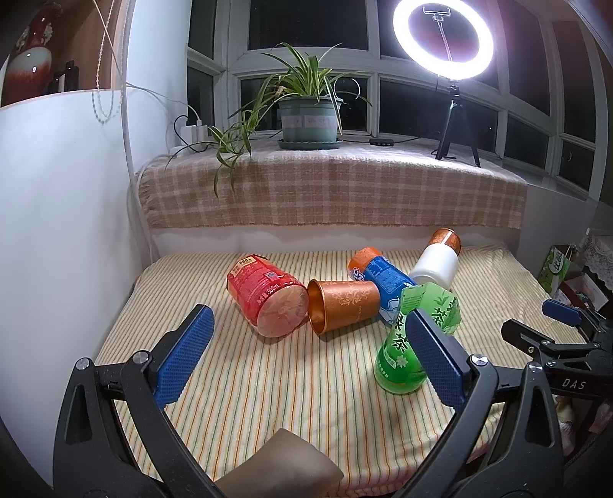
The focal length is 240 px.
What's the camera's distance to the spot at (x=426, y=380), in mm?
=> 225mm.
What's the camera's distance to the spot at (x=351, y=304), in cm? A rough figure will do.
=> 28cm.
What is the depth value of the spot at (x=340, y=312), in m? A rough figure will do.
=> 0.27m.
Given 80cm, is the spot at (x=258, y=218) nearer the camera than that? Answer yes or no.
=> Yes.
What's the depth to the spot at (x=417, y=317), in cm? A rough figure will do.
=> 9cm.
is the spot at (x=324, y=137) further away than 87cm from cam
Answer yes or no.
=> No.
